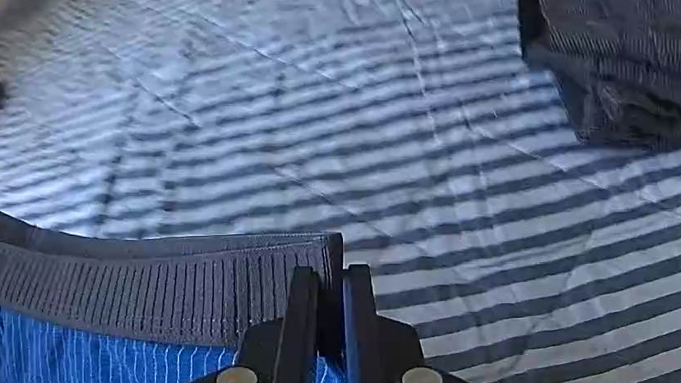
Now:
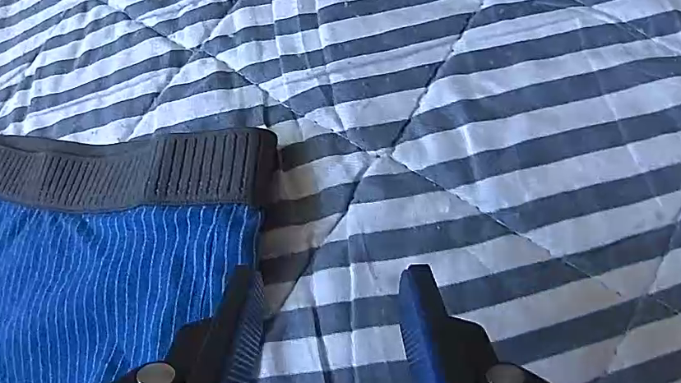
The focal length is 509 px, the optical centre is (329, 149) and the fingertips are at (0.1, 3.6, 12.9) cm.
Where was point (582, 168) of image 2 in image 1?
[670, 320]
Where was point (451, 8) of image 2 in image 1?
[583, 215]
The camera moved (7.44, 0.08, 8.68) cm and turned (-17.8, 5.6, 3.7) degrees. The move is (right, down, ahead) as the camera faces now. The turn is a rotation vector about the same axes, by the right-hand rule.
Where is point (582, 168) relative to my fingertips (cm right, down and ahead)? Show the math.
Match in image 1: (670, 320)
Lens distortion: too large to triangulate
Depth by eye: about 16.1 cm
Right of the camera: about 8.8 cm
Down from the camera: about 0.7 cm
From the fingertips = (right, down, depth) - fingertips = (8.8, 0.7, 16.1) - (0.1, 3.6, 12.9) = (8.7, -2.9, 3.2) cm
Would the fingertips close on that exact spot? no
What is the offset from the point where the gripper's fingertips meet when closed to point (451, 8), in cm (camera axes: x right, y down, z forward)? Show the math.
Match in image 1: (583, 215)
Lens distortion: too large to triangulate
Depth by eye: about 20.3 cm
Right of the camera: about 5.1 cm
Down from the camera: about -5.9 cm
From the fingertips = (right, down, depth) - fingertips = (5.1, -5.9, 20.3) - (0.1, 3.6, 12.9) = (5.0, -9.5, 7.4) cm
Would the fingertips close on that exact spot? no
